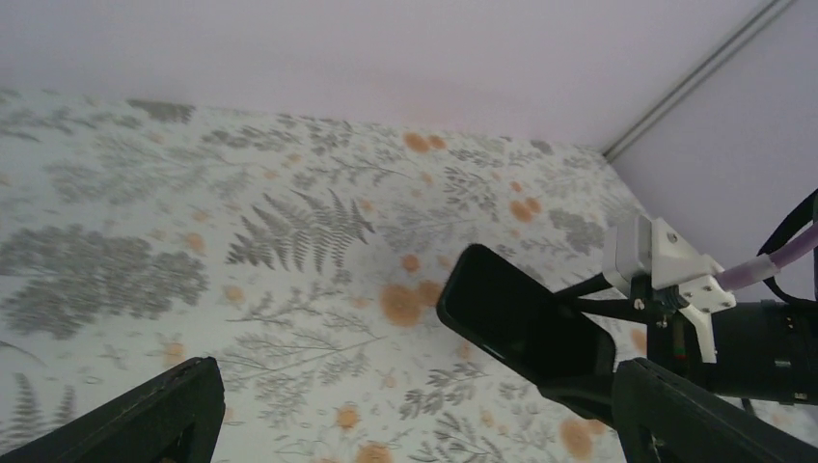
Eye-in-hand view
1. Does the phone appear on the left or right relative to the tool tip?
right
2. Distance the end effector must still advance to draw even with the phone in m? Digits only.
0.184
